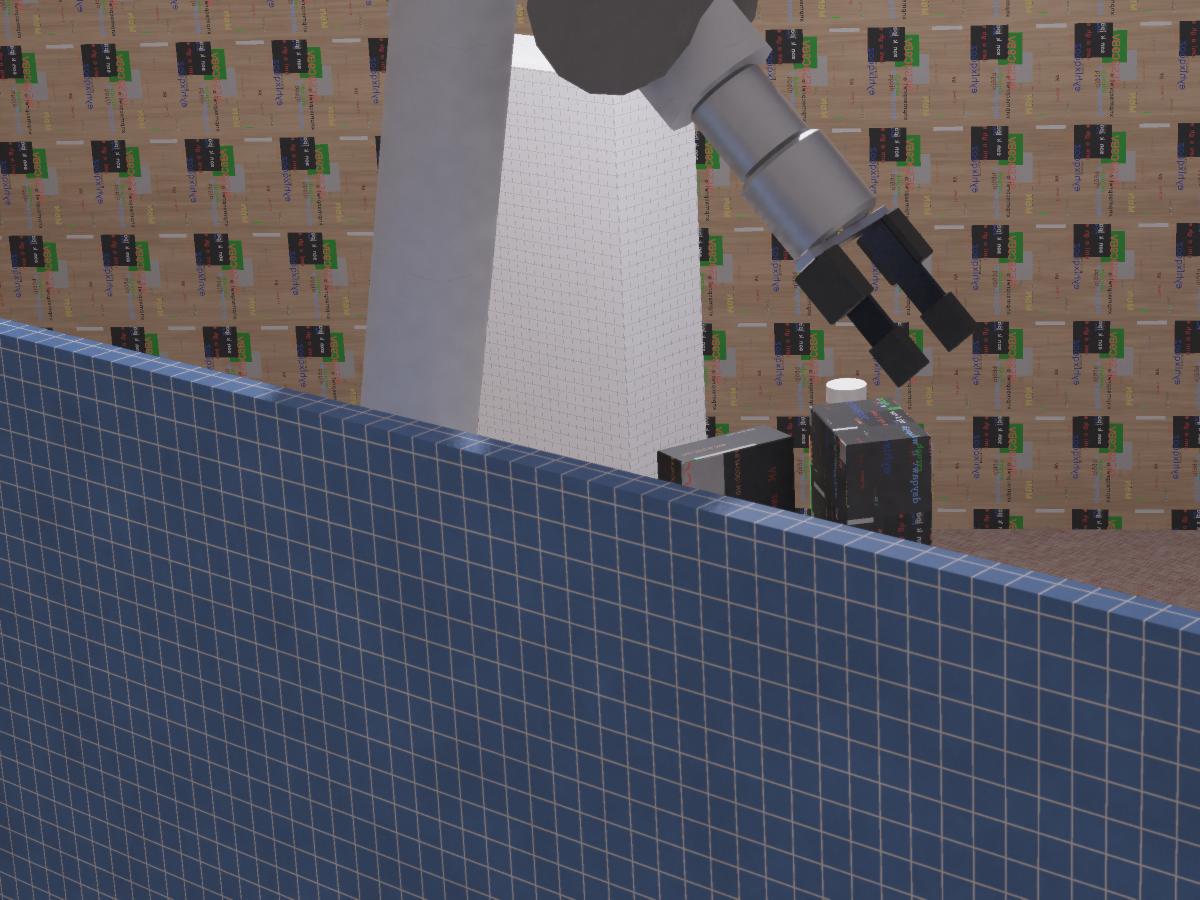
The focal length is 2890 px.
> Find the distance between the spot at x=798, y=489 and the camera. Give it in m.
Roughly 4.58m.
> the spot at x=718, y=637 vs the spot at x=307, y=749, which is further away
That would be the spot at x=307, y=749.
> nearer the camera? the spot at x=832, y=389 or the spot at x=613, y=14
The spot at x=613, y=14, it seems.
